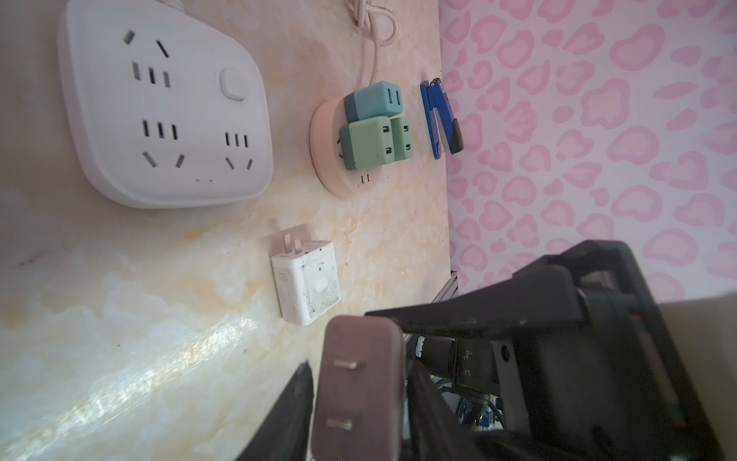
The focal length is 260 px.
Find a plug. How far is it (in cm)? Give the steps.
Pixel: (377, 100)
Edge pixels: (345, 106), (401, 96)
Size in pixels = sqrt((401 - 345)^2 + (106 - 96)^2) = 57 px
Actual size: about 5.6 cm
Distance from the camera = focal length * actual size / size in pixels = 260 * 5.6 / 57 = 25.5 cm
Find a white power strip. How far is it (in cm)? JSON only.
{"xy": [162, 83], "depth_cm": 13.3}
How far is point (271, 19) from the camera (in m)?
0.223
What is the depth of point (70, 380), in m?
0.127
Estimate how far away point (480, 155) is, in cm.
66.4
